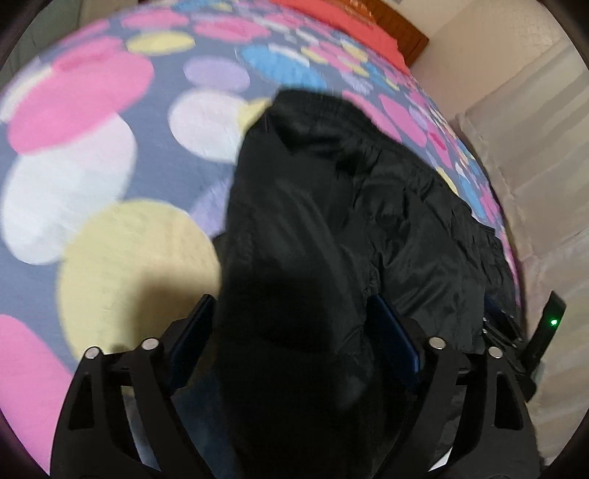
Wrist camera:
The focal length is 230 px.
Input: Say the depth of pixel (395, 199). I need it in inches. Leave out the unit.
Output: 6.1
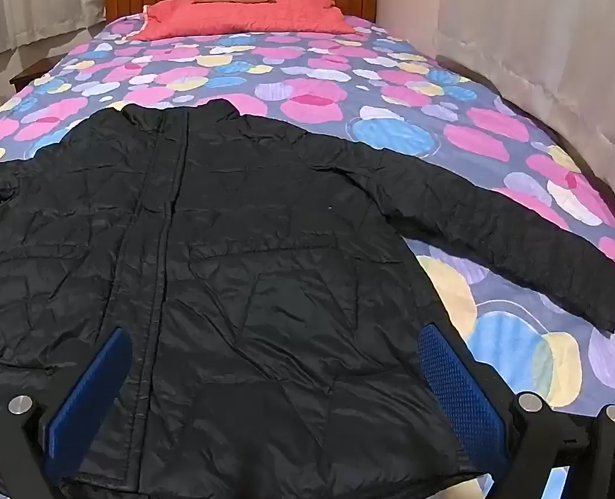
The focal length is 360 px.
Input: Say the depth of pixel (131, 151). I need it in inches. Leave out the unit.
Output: 17.8
